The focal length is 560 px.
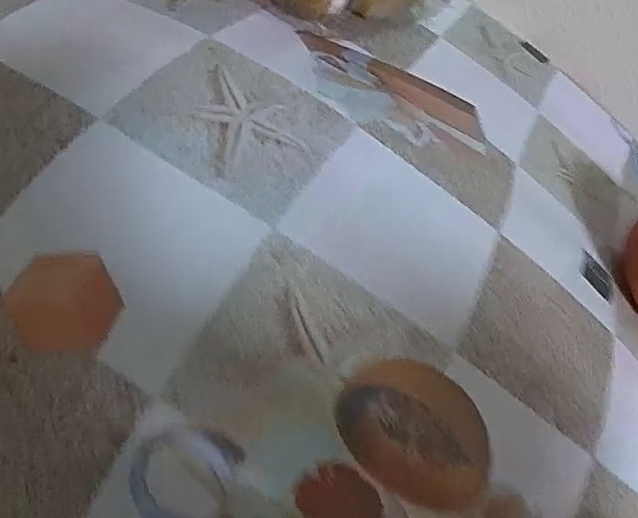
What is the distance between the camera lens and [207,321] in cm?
14.2

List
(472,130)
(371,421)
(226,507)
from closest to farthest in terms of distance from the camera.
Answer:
(226,507)
(371,421)
(472,130)

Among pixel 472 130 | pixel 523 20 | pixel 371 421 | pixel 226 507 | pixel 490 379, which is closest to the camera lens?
pixel 226 507

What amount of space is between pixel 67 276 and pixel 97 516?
6.1 centimetres

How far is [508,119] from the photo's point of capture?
10.39 inches

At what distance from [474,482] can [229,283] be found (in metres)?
0.09

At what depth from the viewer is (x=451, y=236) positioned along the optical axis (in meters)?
0.19

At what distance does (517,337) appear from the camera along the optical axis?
18.0 centimetres

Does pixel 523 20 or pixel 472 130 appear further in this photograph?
pixel 523 20

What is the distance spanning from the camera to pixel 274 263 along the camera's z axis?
0.16 m

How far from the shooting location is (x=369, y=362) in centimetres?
15.4

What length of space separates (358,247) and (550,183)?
0.13 meters

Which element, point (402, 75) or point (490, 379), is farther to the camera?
point (402, 75)

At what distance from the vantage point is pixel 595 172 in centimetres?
27.9

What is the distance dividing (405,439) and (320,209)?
75 mm

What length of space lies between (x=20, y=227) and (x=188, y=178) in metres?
0.05

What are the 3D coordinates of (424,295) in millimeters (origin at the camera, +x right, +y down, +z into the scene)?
(33, 11, 173)

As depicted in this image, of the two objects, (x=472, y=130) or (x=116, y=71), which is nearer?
(x=116, y=71)

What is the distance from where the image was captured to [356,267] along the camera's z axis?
6.61 inches

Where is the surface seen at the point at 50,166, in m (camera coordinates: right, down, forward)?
(-0.077, -0.031, 0.147)

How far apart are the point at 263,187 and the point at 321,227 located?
0.02m

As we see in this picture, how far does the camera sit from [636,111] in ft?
1.03

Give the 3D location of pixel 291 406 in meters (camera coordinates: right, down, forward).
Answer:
(-0.007, 0.038, 0.139)
